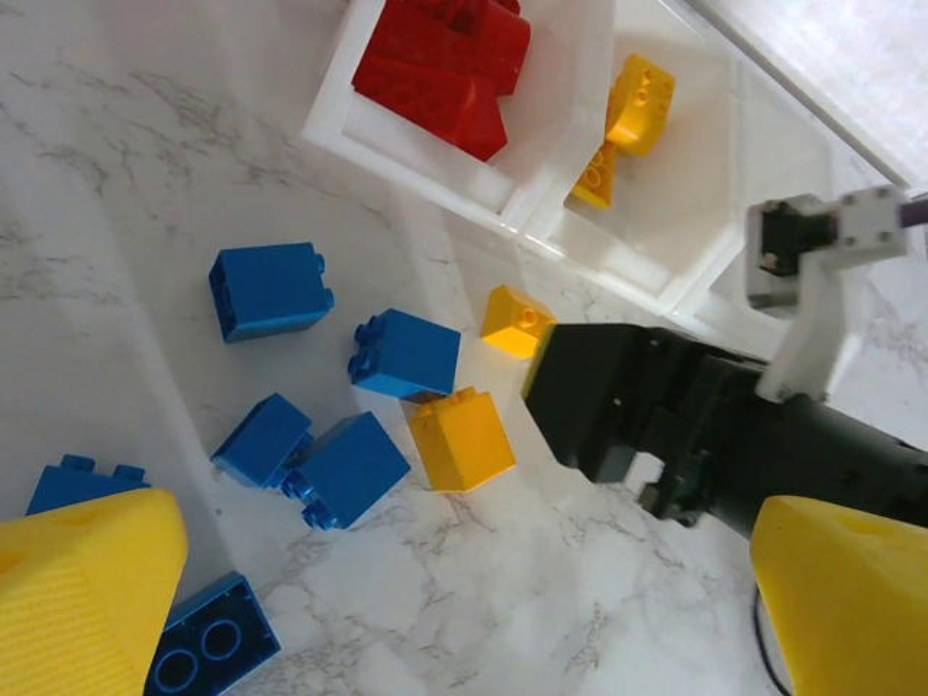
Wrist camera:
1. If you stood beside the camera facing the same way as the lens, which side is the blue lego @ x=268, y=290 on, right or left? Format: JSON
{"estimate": "left"}
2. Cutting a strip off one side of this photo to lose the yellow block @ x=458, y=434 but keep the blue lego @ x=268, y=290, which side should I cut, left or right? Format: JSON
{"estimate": "right"}
